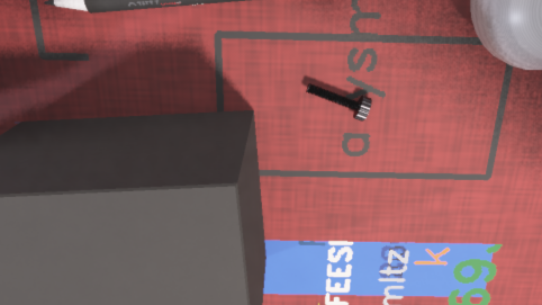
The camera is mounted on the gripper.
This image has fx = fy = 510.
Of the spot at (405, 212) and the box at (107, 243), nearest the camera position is the box at (107, 243).
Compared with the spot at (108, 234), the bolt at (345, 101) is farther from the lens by 61 mm.
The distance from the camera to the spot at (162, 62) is 247 mm.
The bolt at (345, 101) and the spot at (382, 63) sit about 26 mm from each other.
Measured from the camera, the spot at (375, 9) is 234 mm away.
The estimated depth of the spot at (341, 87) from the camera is 248 mm.
